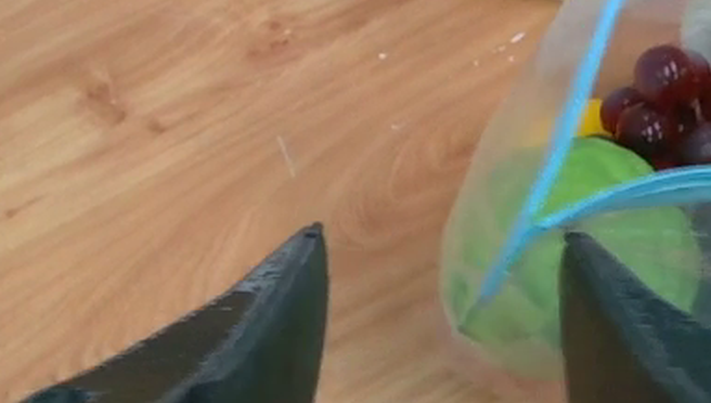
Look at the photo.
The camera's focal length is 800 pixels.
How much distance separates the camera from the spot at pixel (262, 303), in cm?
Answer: The spot at pixel (262, 303) sits about 10.9cm away.
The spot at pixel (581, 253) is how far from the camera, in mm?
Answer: 131mm.
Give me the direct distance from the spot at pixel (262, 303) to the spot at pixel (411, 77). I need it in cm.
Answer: Roughly 30.3cm.
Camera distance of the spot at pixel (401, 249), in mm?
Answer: Its depth is about 373mm.
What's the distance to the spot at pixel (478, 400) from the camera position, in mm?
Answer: Approximately 349mm.
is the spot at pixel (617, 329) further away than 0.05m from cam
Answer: yep
